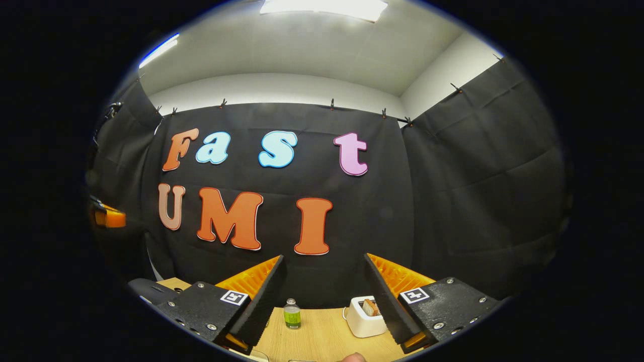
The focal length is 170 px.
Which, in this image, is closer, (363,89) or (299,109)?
(299,109)

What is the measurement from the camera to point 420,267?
0.66 metres

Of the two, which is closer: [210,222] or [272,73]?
[210,222]

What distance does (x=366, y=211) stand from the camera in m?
0.81

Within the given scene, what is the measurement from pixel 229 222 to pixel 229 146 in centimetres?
48.9

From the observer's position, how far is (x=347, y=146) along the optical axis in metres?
0.92

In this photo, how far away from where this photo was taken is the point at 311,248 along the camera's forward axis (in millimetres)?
718

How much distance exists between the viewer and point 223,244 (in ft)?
2.13

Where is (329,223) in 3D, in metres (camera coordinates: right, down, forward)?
(0.029, 0.218, 0.766)

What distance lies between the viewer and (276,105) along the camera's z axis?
0.95m

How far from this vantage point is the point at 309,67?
6.854ft

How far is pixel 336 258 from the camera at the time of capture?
0.72 m

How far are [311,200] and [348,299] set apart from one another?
654 mm

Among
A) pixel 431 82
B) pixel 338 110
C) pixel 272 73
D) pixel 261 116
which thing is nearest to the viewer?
pixel 261 116

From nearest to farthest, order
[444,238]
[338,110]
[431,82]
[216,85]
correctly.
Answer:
[444,238], [338,110], [431,82], [216,85]

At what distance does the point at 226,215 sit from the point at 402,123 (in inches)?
62.66

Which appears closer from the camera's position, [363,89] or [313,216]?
[313,216]

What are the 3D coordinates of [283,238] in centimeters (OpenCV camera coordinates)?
(-19.3, 29.4, 71.1)

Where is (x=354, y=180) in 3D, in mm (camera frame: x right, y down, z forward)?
(168, -21, 858)

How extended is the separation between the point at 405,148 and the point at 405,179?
0.974 ft

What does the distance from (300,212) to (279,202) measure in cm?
11.5

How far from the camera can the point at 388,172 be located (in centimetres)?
92.2

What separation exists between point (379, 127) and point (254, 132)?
85.3 centimetres
